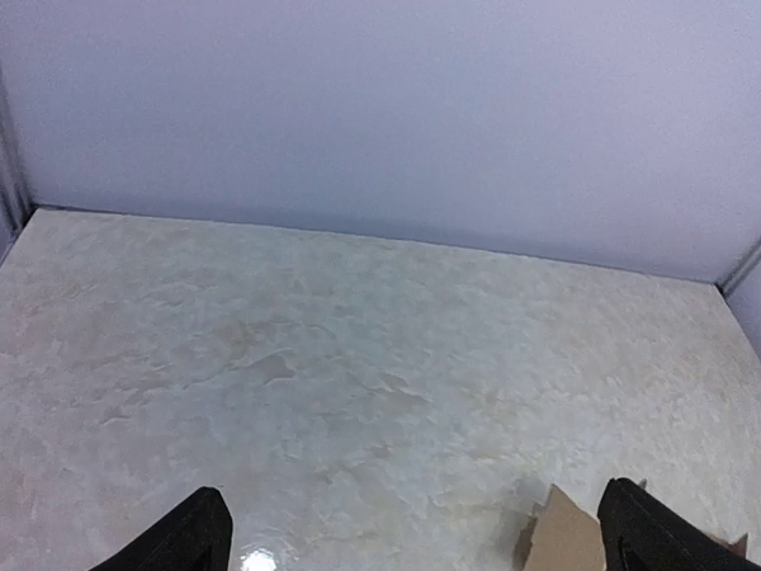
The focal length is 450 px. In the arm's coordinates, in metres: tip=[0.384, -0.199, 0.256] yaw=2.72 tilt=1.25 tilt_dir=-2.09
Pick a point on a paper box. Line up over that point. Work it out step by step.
Paper box: at (565, 557)
Where the gripper would land: below the image
Offset right in the image ≈ 0.201 m
Offset up in the image ≈ 0.032 m
Image right, in the arm's axes = (cos(yaw), sin(yaw)) = (cos(2.72), sin(2.72)) = (-0.912, 0.409)
Image up, in the arm's axes = (-sin(yaw), cos(yaw)) = (-0.409, -0.912)
Move = offset right × image right + offset up × image up = 0.201 × (-0.912, 0.409) + 0.032 × (-0.409, -0.912) = (-0.196, 0.053) m
Goal = tip + move = (0.384, -0.199) + (-0.196, 0.053) = (0.188, -0.146) m
Length of the move = √((-0.196)² + 0.053²) = 0.203 m
Lined up before the move (within 0.02 m)? 0.203 ≥ 0.02, so no
